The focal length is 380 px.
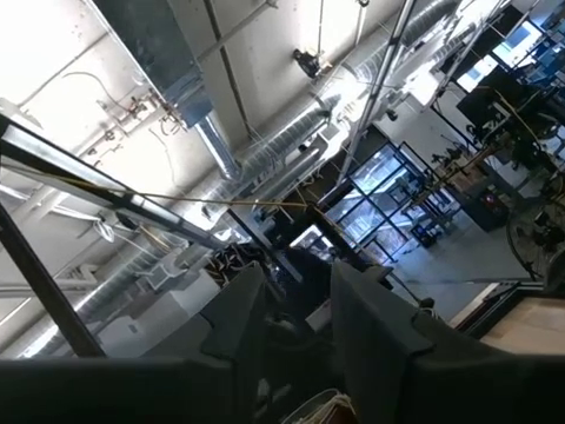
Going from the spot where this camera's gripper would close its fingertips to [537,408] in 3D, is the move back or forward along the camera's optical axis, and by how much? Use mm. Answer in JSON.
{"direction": "back", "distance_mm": 72}

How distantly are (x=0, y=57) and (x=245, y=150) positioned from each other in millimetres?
2762

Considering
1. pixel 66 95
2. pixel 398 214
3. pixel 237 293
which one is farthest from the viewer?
pixel 398 214

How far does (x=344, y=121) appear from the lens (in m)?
5.132

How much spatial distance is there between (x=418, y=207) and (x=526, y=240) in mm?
2120

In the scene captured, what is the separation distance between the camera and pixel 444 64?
5171 mm

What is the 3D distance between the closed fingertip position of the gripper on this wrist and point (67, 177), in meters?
2.160

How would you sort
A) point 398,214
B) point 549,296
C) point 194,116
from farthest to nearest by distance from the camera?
point 398,214 → point 194,116 → point 549,296

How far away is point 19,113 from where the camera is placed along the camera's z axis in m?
2.257

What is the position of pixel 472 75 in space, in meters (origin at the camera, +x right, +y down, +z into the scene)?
(2.405, -1.725, 4.930)

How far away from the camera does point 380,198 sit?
4.956 m

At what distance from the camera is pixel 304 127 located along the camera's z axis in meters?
4.615

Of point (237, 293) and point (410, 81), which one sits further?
point (410, 81)

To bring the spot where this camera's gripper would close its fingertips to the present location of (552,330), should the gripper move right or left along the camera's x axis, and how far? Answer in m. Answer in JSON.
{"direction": "right", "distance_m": 0.401}

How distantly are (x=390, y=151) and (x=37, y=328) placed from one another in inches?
180.14

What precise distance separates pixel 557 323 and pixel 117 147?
10.159 feet

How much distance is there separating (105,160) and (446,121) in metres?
4.036

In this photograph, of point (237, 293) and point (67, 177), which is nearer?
point (237, 293)

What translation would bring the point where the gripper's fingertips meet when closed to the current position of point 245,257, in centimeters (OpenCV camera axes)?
(-7.5, 6.5, 59.2)

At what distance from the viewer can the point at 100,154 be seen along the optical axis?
9.653 ft

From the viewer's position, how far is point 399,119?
515.0cm

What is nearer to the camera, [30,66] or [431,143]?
[30,66]

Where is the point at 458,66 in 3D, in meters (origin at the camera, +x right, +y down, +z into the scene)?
(2.282, -1.891, 5.049)

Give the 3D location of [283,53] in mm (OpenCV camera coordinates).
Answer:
(0, -1575, 3791)

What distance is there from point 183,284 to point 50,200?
2.438m

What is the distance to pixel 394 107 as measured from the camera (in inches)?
205.78

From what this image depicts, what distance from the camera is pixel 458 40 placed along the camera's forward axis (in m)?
5.153
